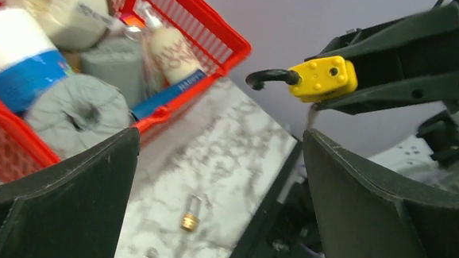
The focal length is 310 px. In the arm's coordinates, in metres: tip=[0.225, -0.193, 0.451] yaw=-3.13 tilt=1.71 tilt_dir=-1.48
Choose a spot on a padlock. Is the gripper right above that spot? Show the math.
Padlock: at (322, 77)
Where the gripper would land: below the image
Error right in the image ≈ 0.078 m
Error up in the image ≈ 0.081 m
Image right, in the arm's axes = (cos(yaw), sin(yaw)) = (cos(-3.13), sin(-3.13)) = (-1.000, -0.012)
Image up, in the arm's axes = (-sin(yaw), cos(yaw)) = (0.012, -1.000)
Move = error right · image right + error up · image up = 0.078 · (-1.000, -0.012) + 0.081 · (0.012, -1.000) = (-0.077, -0.082) m
Goal = tip + move = (0.225, -0.193) + (-0.077, -0.082) = (0.148, -0.275) m
Length of the move = √((-0.077)² + (-0.082)²) = 0.112 m
Lined up (within 0.02 m)? 0.112 ≥ 0.02, so no
